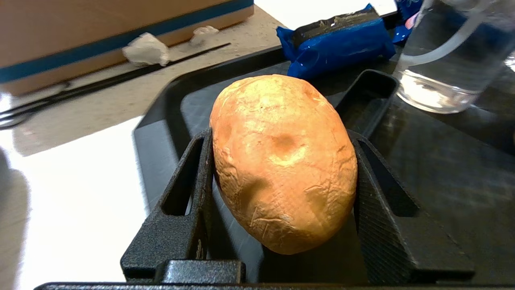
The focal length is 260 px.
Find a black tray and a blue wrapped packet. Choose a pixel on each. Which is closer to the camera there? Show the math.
Black tray: at (442, 161), depth ≈ 18.7 cm
Blue wrapped packet: at (338, 44), depth ≈ 22.4 cm
Depths: 18.7 < 22.4
Closer to the camera: black tray
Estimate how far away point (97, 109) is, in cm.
24.5
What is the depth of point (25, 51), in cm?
23.5
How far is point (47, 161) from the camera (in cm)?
21.1
